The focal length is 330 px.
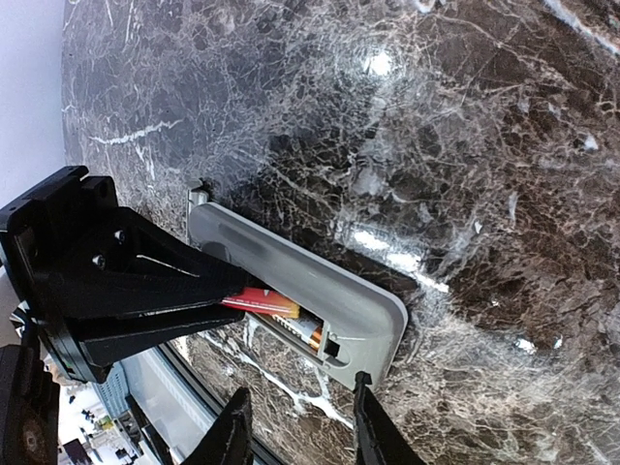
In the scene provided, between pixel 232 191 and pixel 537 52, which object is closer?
pixel 537 52

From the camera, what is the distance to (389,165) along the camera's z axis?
0.11 m

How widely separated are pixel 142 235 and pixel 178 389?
0.970ft

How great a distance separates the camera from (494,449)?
106 millimetres

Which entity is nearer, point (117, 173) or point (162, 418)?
point (117, 173)

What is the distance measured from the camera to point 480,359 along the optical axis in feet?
0.34

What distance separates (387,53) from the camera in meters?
0.10

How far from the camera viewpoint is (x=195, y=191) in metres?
0.20

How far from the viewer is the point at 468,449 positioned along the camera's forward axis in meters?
0.12

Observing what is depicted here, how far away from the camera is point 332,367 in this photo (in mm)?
130

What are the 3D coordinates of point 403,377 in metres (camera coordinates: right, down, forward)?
(0.045, 0.063, 0.132)

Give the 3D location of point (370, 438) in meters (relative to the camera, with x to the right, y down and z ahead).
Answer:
(0.016, 0.048, 0.067)

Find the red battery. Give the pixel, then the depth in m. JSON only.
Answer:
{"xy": [260, 301], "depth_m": 0.137}

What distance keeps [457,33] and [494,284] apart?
0.08 m

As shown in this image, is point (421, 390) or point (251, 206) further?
point (251, 206)

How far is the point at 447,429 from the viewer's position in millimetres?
121

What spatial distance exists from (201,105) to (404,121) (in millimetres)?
124

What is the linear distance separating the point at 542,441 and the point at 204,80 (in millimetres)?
241

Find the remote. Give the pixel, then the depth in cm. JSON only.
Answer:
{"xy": [292, 266], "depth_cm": 13.6}
